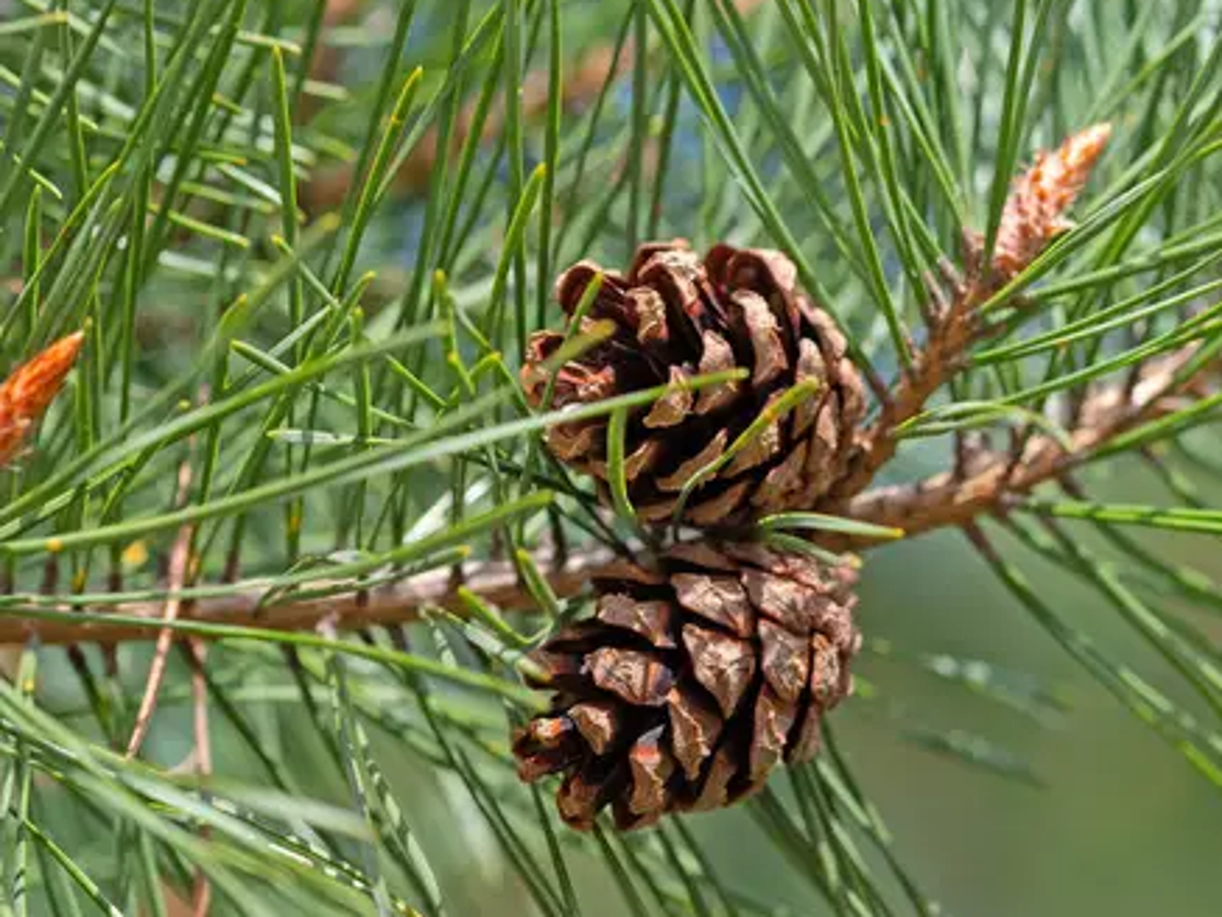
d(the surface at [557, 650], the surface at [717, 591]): 2 cm
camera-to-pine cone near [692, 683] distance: 32 cm
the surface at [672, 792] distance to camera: 32 cm
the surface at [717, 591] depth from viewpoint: 33 cm
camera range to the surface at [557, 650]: 33 cm
